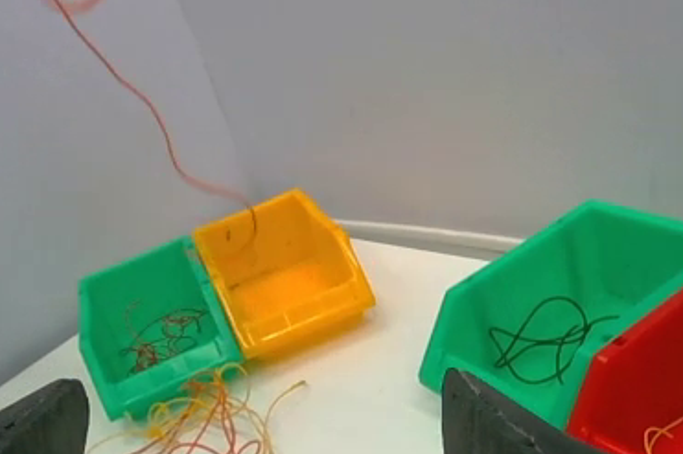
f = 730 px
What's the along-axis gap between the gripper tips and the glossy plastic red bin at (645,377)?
About 14.3 cm.
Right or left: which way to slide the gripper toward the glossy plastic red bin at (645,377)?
Right.
